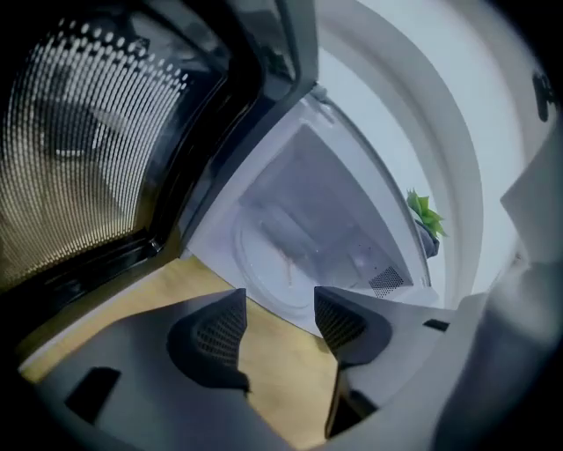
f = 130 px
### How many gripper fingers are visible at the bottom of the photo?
There are two gripper fingers.

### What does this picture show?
A two-fingered gripper is in front of an open microwave on a light wooden surface, with a green plant in the background.

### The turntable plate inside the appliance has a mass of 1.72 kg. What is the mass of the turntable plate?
1.72 kg

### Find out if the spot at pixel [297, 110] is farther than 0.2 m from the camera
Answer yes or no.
no

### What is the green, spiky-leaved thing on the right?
A plant

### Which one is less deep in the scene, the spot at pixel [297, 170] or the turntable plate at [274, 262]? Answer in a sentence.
That would be the turntable plate at [274, 262].

